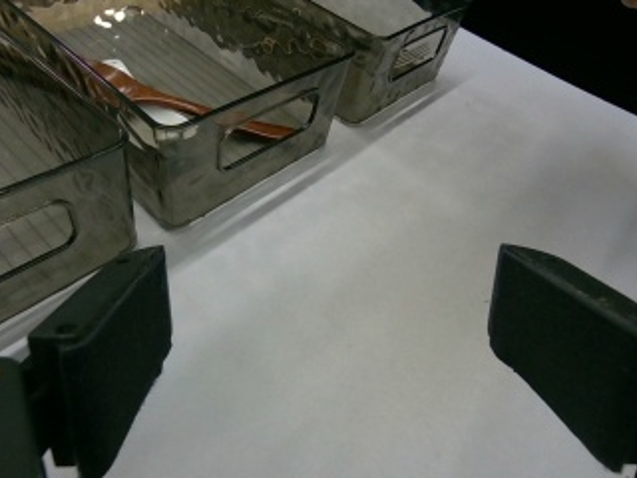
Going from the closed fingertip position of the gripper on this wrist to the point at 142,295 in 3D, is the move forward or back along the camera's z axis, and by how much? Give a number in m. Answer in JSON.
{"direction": "back", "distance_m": 0.034}

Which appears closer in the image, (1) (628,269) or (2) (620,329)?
(2) (620,329)

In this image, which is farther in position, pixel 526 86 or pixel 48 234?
pixel 526 86

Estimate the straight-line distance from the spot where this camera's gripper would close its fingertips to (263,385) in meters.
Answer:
0.12

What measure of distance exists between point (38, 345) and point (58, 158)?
246 mm

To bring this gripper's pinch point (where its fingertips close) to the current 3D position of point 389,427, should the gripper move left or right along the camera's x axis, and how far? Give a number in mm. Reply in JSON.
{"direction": "right", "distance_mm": 30}

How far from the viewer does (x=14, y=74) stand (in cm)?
24.6

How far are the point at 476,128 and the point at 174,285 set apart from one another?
308mm

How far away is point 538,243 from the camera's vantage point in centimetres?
32.0

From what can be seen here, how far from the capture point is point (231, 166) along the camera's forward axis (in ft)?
0.84

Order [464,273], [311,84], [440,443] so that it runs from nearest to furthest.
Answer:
[440,443]
[311,84]
[464,273]

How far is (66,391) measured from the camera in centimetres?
6.2

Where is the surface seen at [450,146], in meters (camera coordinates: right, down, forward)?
(0.113, -0.079, 0.375)

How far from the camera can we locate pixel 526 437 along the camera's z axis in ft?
0.73

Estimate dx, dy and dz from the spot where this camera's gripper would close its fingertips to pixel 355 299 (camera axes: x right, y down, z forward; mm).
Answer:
(17, 28, 140)

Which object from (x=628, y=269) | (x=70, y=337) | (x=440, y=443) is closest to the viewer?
(x=70, y=337)

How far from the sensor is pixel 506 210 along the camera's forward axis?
1.104 feet

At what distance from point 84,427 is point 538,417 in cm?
23.5

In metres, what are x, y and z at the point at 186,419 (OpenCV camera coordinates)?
(-0.060, 0.081, 0.192)

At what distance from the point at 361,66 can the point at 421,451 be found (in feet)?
0.85

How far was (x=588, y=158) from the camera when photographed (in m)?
0.41

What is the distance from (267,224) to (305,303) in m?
0.06

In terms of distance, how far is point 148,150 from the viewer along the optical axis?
0.700 ft

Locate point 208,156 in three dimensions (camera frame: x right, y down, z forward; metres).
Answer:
(-0.060, -0.045, 0.230)

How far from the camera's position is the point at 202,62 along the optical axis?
0.37m

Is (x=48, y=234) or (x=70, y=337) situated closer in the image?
(x=70, y=337)

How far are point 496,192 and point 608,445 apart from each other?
0.984 feet
